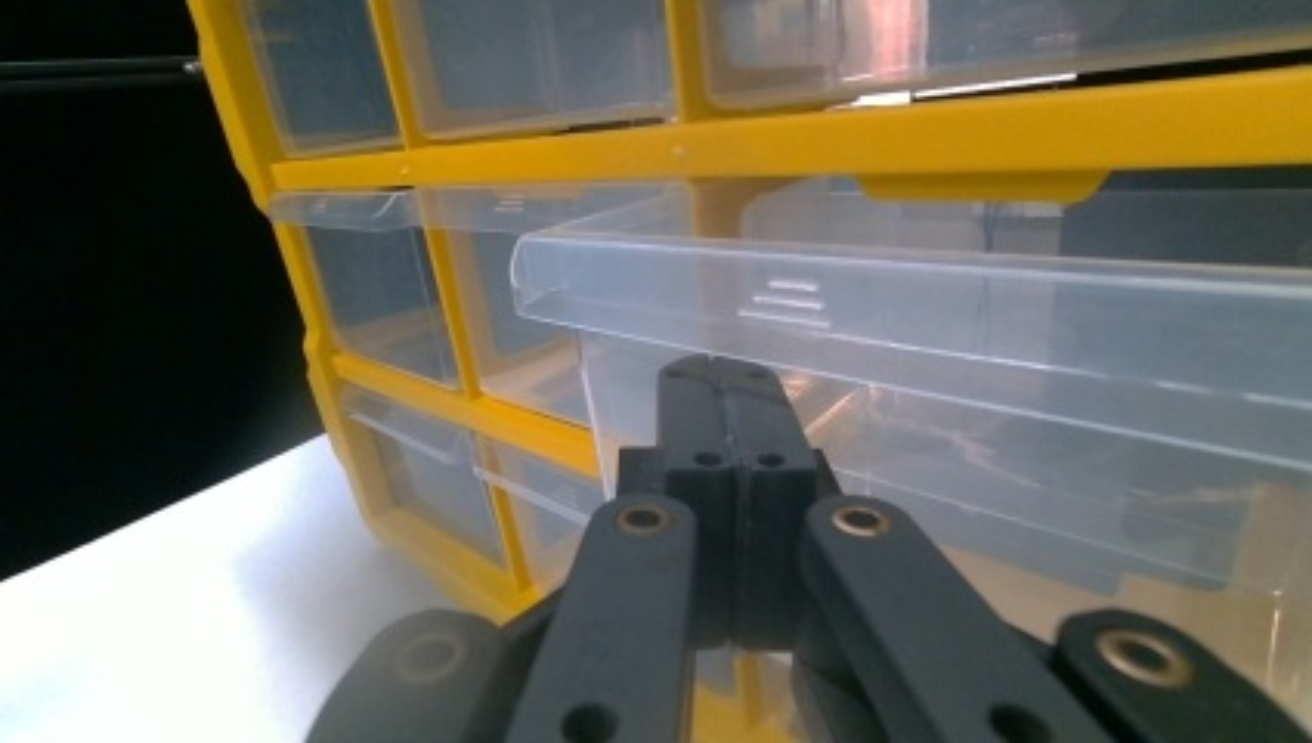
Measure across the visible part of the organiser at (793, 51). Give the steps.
Real size ≈ 9.4 cm
Edge pixels: (707, 54), (1257, 54)
Size in pixels = 1257 − 707 = 550 px
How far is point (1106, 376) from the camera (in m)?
0.075
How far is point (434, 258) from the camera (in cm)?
24.8
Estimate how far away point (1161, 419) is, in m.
0.073
